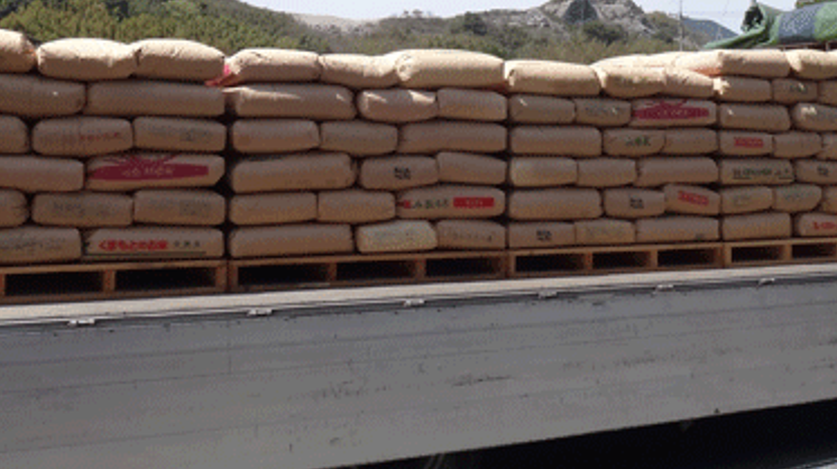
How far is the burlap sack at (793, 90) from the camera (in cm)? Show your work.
Edges: (771, 91), (817, 91)
Real size ≈ 27.7 cm
Size in the image = 817 - 771 = 46 px
Focal length ≈ 1120 px
Distance = focal length * real size / size in the image = 1120 * 27.7 / 46 = 674.4 cm
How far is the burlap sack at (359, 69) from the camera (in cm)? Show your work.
Edges: (320, 71), (396, 72)
Real size ≈ 36.6 cm
Size in the image = sqrt((396 - 320)^2 + (72 - 71)^2) = 76 px
Distance = focal length * real size / size in the image = 1120 * 36.6 / 76 = 539.4 cm
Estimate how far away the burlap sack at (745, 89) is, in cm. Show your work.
Edges: (713, 89), (771, 89)
Real size ≈ 33.5 cm
Size in the image = 771 - 713 = 58 px
Distance = focal length * real size / size in the image = 1120 * 33.5 / 58 = 646.9 cm
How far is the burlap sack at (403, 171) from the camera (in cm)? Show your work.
Edges: (358, 173), (438, 173)
Real size ≈ 38.8 cm
Size in the image = 438 - 358 = 80 px
Distance = focal length * real size / size in the image = 1120 * 38.8 / 80 = 543.2 cm
